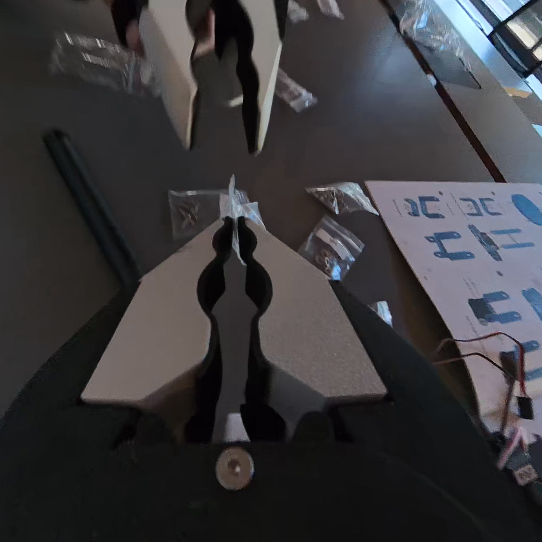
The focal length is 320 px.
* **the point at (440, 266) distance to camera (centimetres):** 29.0
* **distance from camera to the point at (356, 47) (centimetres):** 42.6
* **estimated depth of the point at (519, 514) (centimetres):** 5.7
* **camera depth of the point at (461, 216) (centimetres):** 34.1
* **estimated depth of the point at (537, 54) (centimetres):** 203.9
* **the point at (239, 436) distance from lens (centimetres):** 17.2
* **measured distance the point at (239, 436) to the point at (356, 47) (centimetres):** 48.8
